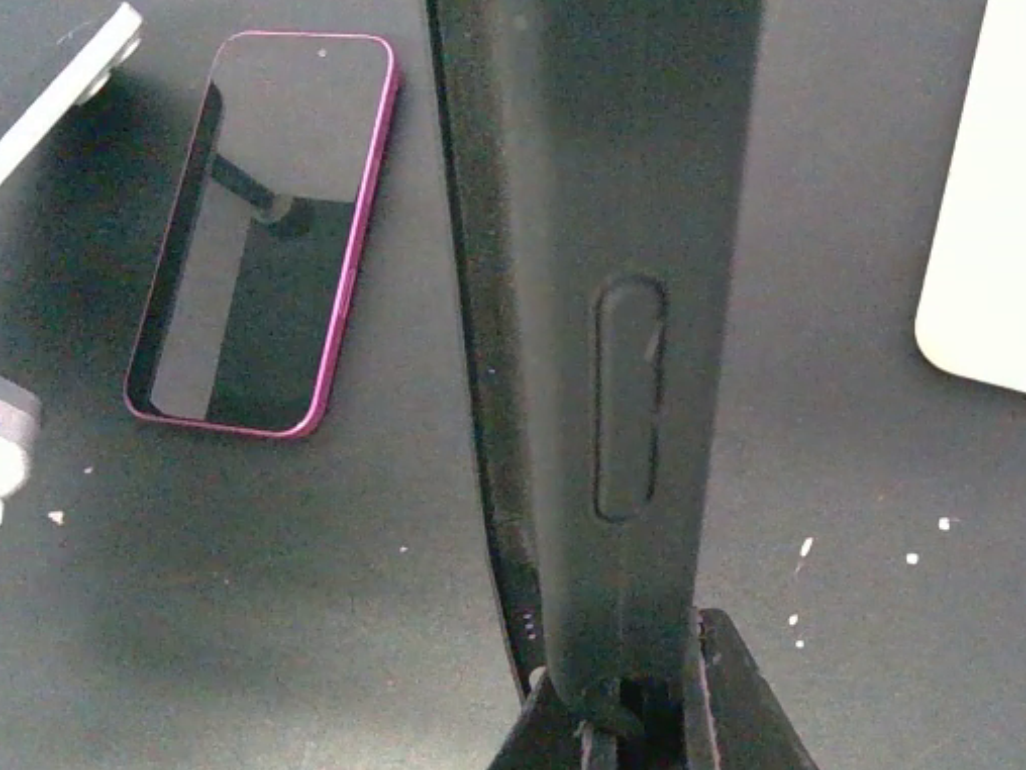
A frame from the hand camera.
How long is the pink-rimmed phone from one end to the other? Measure in metres.
0.148
What depth does the camera see the pink-rimmed phone at? Measure in metres.
0.269
